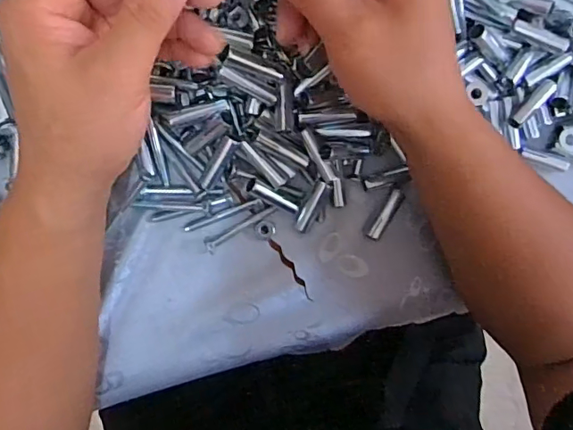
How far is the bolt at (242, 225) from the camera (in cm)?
34.7
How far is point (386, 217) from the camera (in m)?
0.353
